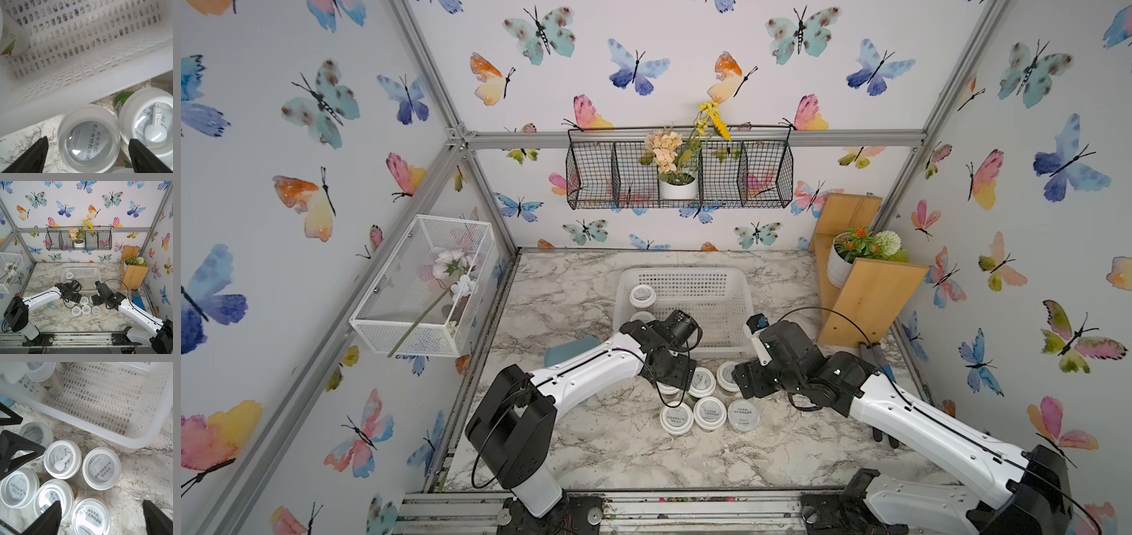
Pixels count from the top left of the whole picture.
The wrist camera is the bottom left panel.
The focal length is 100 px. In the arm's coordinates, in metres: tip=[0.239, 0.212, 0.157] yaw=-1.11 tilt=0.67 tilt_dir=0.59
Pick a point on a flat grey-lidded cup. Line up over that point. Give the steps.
Flat grey-lidded cup: at (91, 517)
Spot straight below the gripper: (104, 492)
Gap right in the picture: about -0.025 m
Gap up in the picture: about -0.044 m
Picture right, in the arm's axes = (cos(yaw), sin(yaw)) = (cos(-1.11), sin(-1.11)) = (0.445, -0.896)
Picture up, in the arm's axes = (-sin(yaw), cos(yaw)) = (0.896, 0.445)
Move = gap right * picture right + gap up * picture up = -0.025 * (0.445, -0.896) + (-0.044) * (0.896, 0.445) = (-0.051, 0.003) m
New position = tip + move = (0.239, 0.212) + (-0.051, 0.003) = (0.188, 0.215) m
Distance to move = sqrt((-0.051)^2 + 0.003^2) = 0.051 m
Lined up before moving (within 0.02 m)? 0.051 >= 0.02, so no
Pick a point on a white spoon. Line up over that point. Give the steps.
White spoon: at (62, 462)
Spot straight below the gripper: (104, 492)
Gap right in the picture: about -0.079 m
Gap up in the picture: about 0.047 m
Picture right, in the arm's axes = (cos(yaw), sin(yaw)) = (cos(-1.11), sin(-1.11)) = (0.445, -0.896)
Picture up, in the arm's axes = (-sin(yaw), cos(yaw)) = (0.896, 0.445)
Move = gap right * picture right + gap up * picture up = -0.079 * (0.445, -0.896) + 0.047 * (0.896, 0.445) = (0.007, 0.092) m
New position = tip + move = (0.239, 0.212) + (0.007, 0.092) = (0.246, 0.304) m
Distance to move = sqrt(0.007^2 + 0.092^2) = 0.092 m
Lined up before moving (within 0.02 m)? 0.092 >= 0.02, so no
